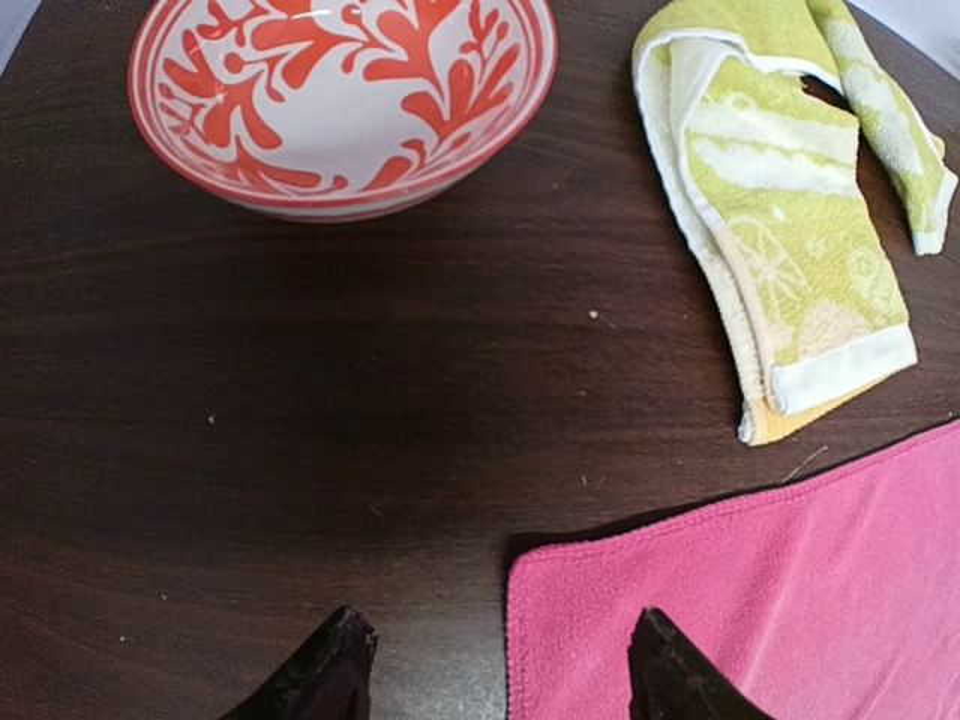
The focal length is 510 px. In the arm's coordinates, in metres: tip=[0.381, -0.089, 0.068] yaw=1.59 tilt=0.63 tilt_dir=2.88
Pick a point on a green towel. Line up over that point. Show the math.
Green towel: at (755, 156)
Where the gripper would land: (460, 575)
Error right in the picture ≈ 0.126 m
Error up in the picture ≈ 0.166 m
Picture right, in the arm's axes = (cos(yaw), sin(yaw)) = (cos(1.59), sin(1.59)) = (-0.019, 1.000)
Picture up, in the arm's axes = (-sin(yaw), cos(yaw)) = (-1.000, -0.019)
Move = error right × picture right + error up × picture up = 0.126 × (-0.019, 1.000) + 0.166 × (-1.000, -0.019) = (-0.168, 0.123) m
Target = tip + move = (0.381, -0.089) + (-0.168, 0.123) = (0.213, 0.034) m
Distance to move = √((-0.168)² + 0.123²) = 0.208 m
Lined up before the move (within 0.02 m)? 0.208 ≥ 0.02, so no
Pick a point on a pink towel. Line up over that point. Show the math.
Pink towel: at (815, 588)
Where the gripper would land: (460, 575)
Error right in the picture ≈ 0.152 m
Error up in the picture ≈ -0.024 m
Picture right, in the arm's axes = (cos(yaw), sin(yaw)) = (cos(1.59), sin(1.59)) = (-0.019, 1.000)
Picture up, in the arm's axes = (-sin(yaw), cos(yaw)) = (-1.000, -0.019)
Move = error right × picture right + error up × picture up = 0.152 × (-0.019, 1.000) + (-0.024) × (-1.000, -0.019) = (0.021, 0.152) m
Target = tip + move = (0.381, -0.089) + (0.021, 0.152) = (0.402, 0.063) m
Distance to move = √(0.021² + 0.152²) = 0.153 m
Lined up before the move (within 0.02 m)? 0.153 ≥ 0.02, so no
